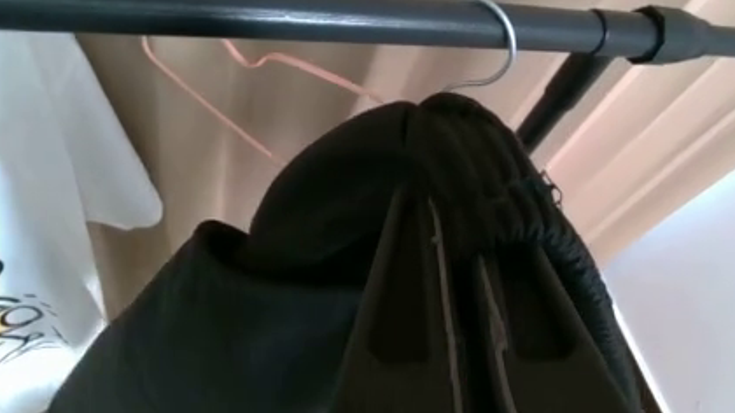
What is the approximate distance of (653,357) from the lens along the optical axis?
148.4 centimetres

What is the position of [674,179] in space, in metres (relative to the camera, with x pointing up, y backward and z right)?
(0.059, -1.199, 0.669)

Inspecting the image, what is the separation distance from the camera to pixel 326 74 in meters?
0.580

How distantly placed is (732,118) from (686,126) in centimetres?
10.4

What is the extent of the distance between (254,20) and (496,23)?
0.115 meters

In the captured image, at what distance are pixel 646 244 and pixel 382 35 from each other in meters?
1.422

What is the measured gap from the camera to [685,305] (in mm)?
1376

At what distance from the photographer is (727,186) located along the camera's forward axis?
1242 millimetres

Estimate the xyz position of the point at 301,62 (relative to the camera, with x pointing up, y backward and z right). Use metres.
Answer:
(0.145, -0.582, -0.064)

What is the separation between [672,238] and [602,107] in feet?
2.490

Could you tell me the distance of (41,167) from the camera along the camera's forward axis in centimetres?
45.1

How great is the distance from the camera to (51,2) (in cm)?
20.6

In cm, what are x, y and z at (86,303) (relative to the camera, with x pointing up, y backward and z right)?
(-9.7, -58.6, -27.7)

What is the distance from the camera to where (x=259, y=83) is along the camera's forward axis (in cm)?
61.8

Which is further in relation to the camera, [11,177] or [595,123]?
[595,123]

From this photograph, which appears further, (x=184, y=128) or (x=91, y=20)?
(x=184, y=128)

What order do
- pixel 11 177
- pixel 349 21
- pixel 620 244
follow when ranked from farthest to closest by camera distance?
1. pixel 620 244
2. pixel 11 177
3. pixel 349 21

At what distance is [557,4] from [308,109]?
0.285 m

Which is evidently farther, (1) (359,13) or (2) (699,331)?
(2) (699,331)

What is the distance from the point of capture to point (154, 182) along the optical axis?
0.621 metres

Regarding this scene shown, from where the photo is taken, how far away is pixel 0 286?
492 mm

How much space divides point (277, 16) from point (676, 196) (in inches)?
50.99

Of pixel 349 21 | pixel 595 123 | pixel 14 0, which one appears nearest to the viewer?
pixel 14 0
